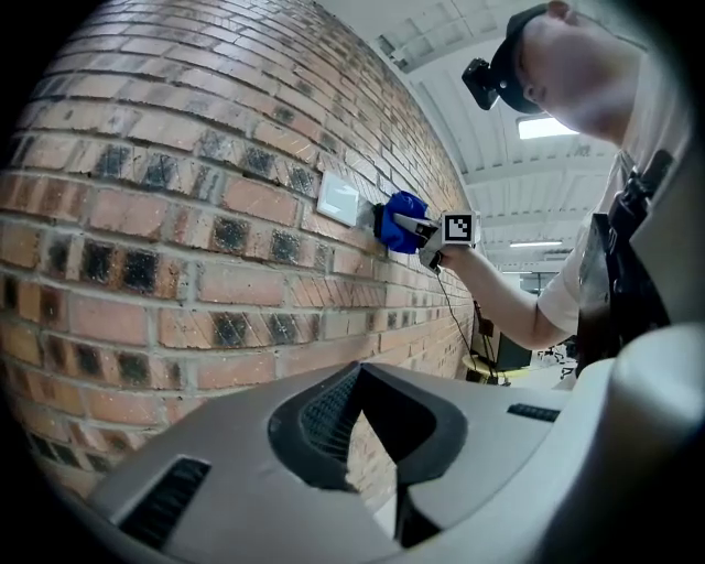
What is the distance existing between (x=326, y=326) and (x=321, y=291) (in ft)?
0.218

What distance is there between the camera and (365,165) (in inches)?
14.43

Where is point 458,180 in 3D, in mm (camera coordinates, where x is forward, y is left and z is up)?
(1318, -1021, 991)

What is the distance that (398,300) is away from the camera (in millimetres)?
470

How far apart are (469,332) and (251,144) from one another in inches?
86.65

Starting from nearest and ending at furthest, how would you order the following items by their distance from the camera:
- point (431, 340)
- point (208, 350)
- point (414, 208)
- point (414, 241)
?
point (208, 350) → point (414, 208) → point (414, 241) → point (431, 340)

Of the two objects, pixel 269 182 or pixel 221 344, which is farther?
pixel 269 182

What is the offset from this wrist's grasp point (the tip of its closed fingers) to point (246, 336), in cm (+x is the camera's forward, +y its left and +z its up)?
(8.9, 15.6, -2.2)

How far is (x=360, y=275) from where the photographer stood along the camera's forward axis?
0.358 m

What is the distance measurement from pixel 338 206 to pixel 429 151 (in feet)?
2.743

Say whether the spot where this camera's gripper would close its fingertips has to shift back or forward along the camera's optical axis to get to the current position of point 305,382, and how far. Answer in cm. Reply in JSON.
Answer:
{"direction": "back", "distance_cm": 3.0}

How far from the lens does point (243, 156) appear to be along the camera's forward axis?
0.182 meters

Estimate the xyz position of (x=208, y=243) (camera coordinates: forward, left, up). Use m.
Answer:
(0.165, 0.180, 0.047)

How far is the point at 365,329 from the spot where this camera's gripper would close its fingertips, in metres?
0.269

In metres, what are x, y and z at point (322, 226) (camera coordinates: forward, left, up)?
(0.286, 0.057, 0.099)

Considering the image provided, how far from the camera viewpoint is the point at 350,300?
338 mm

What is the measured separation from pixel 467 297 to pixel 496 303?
133.8 centimetres

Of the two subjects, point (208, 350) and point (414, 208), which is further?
point (414, 208)

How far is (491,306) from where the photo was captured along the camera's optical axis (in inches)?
12.17

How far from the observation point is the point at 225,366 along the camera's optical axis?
0.578 feet

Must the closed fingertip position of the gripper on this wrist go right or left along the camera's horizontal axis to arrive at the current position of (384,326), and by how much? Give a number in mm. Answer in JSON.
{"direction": "right", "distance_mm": 74}

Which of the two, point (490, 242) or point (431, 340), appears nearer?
point (431, 340)

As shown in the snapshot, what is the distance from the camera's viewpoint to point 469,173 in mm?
1668

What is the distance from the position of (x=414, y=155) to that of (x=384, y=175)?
0.331 meters

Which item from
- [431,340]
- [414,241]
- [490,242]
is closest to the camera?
[414,241]

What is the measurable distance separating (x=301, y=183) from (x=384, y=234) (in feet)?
0.736

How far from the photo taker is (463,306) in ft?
4.013
